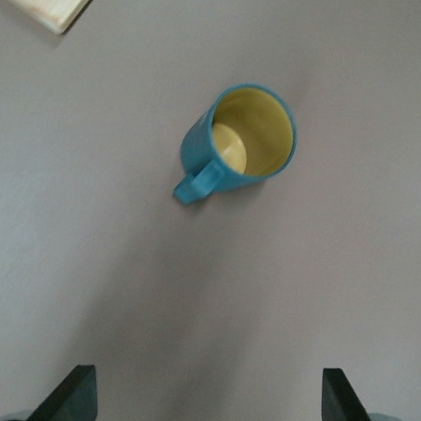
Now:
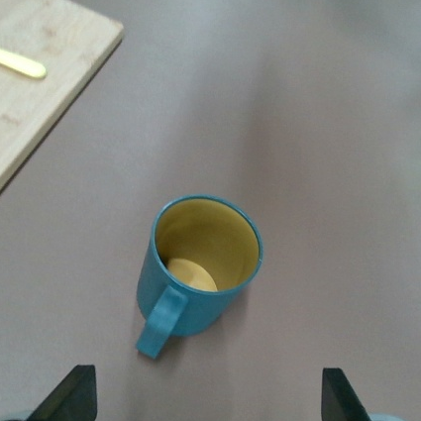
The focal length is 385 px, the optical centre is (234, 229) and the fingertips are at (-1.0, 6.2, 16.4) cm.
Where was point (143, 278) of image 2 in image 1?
[191, 140]
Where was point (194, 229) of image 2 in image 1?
[244, 108]
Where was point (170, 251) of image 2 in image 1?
[219, 117]
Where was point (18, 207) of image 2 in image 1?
[93, 36]
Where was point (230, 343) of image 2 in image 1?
[244, 205]
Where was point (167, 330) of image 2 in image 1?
[204, 193]
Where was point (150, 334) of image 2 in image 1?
[189, 189]
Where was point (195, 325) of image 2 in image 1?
[222, 188]
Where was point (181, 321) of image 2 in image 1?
[215, 189]
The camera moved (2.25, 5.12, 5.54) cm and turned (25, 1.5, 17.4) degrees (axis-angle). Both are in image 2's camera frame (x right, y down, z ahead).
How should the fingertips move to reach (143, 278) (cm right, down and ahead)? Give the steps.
In image 1: (191, 140)
Lens distortion: small
Corrected for the turn = (191, 140) rotated by (-25, -1.5, -17.4) degrees = (182, 327)
Parallax in y = 327 - 278 = 49 px
Pixels from centre = 327 - 229 = 98 px
Depth = (focal length × move down - pixels from centre × move ahead) / parallax = (385 × 5.12 - 98 × 5.54) / 49 = (1971.2 - 542.92) / 49 = 1428.28 / 49 = 29.1 cm
Right of the camera = (x - centre x) × depth / focal length = (143 - 234) × 29.1 / 385 = -6.9 cm
Down from the camera = (y - centre y) × depth / focal length = (278 - 229) × 29.1 / 385 = 3.7 cm
Offset = (right, down, depth) - fingertips = (-6.9, 3.7, 29.1) - (-1.0, 6.2, 16.4) = (-5.9, -2.5, 12.7) cm
Between the fingers? no
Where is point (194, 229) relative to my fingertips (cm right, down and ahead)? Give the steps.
In image 1: (244, 108)
Lens distortion: small
Corrected for the turn = (244, 108) rotated by (-25, -1.5, -17.4) degrees = (224, 281)
Parallax in y = 281 - 229 = 52 px
Pixels from centre = 281 - 229 = 52 px
Depth = (focal length × move down - pixels from centre × move ahead) / parallax = (385 × 5.12 - 52 × 5.54) / 52 = (1971.2 - 288.08) / 52 = 1683.12 / 52 = 32.4 cm
Right of the camera = (x - centre x) × depth / focal length = (194 - 234) × 32.4 / 385 = -3.4 cm
Down from the camera = (y - centre y) × depth / focal length = (229 - 229) × 32.4 / 385 = 0.0 cm
Offset = (right, down, depth) - fingertips = (-3.4, 0.0, 32.4) - (-1.0, 6.2, 16.4) = (-2.4, -6.2, 16.0) cm
Between the fingers? no
